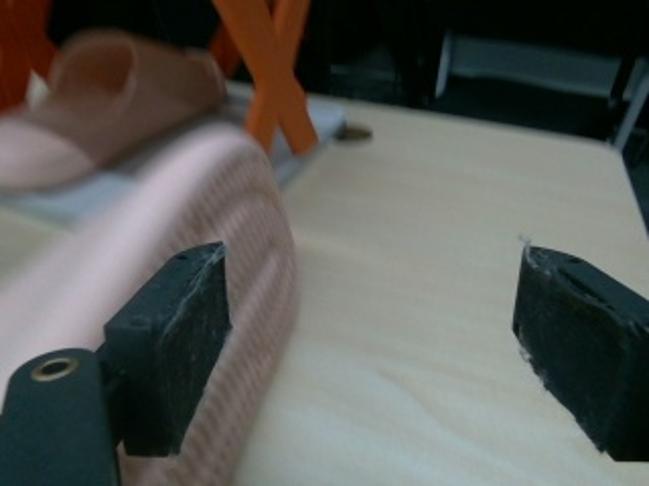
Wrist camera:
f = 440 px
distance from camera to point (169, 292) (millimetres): 76
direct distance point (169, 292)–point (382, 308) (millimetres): 179
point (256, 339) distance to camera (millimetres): 197
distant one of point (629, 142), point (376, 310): point (629, 142)
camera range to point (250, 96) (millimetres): 482
